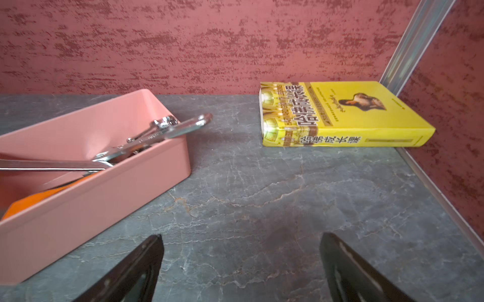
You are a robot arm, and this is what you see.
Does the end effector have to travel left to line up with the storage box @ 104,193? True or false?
True
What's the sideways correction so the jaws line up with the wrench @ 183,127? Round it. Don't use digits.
Left: six centimetres
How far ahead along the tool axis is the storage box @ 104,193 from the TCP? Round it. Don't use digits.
Eight centimetres
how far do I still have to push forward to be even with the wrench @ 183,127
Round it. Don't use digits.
Twelve centimetres
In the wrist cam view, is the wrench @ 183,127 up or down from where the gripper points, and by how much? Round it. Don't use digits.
Up: two centimetres
